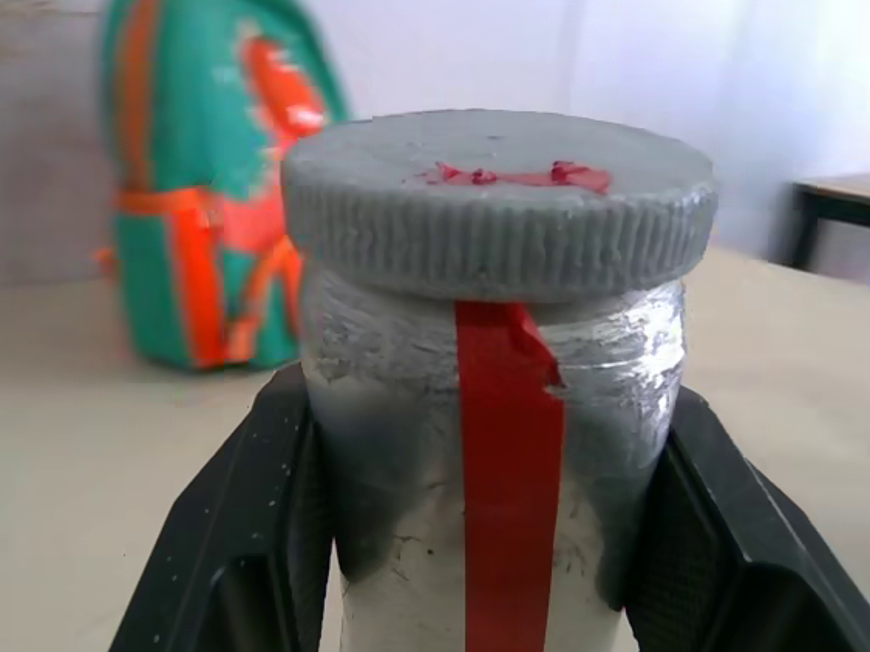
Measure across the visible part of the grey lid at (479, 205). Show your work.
Real size ≈ 4.4 cm
Endpoints: (285, 202), (715, 210)
Size in the image = √((715 − 285)² + (210 − 202)²) = 430 px
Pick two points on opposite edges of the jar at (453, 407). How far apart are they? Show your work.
Real size ≈ 4.0 cm
Endpoints: (312, 407), (672, 407)
Size in the image = 672 − 312 = 360 px
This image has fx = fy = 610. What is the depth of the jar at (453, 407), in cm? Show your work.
Depth = focal length × real size / size in the image = 610 × 4.0 / 360 = 6.8 cm
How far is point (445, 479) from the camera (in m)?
0.063
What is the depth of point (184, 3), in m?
0.313
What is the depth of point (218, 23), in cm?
33.7
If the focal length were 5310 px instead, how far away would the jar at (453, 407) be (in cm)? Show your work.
Depth = focal length × real size / size in the image = 5310 × 4.0 / 360 = 59.0 cm
